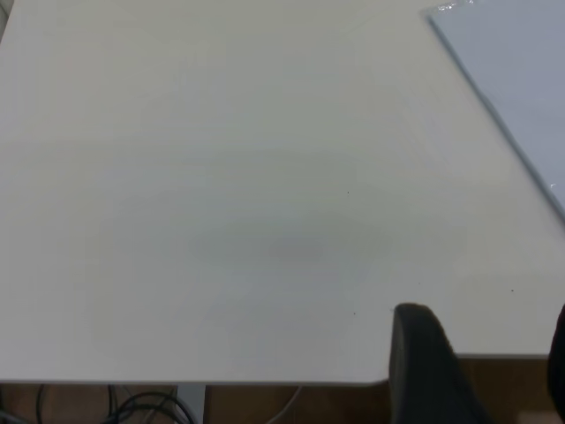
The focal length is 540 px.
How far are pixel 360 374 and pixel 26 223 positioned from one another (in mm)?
330

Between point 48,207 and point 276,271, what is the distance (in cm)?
22.4

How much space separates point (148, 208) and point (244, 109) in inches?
5.67

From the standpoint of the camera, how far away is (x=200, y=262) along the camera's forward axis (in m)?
0.487

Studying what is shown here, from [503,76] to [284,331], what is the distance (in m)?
0.359

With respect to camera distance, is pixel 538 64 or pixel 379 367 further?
pixel 538 64

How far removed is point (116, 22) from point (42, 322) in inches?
13.51

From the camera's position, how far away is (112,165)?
53.1cm

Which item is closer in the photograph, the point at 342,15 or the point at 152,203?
the point at 152,203

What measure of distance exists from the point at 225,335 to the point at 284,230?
0.109 metres

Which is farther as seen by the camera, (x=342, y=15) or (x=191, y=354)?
(x=342, y=15)

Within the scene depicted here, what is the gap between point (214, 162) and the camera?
53.4 centimetres

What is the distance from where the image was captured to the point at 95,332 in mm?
459

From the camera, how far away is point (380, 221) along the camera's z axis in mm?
506

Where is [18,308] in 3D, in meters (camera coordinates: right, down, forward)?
(-0.231, 0.077, 0.467)

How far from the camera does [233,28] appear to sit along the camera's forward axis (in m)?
0.610

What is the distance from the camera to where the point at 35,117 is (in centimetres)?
55.5

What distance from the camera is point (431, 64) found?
0.588 meters

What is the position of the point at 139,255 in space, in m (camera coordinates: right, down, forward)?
(-0.135, 0.034, 0.489)

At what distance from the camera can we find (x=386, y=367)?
1.470 ft

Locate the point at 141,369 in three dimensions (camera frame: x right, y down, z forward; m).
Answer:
(-0.120, 0.124, 0.446)
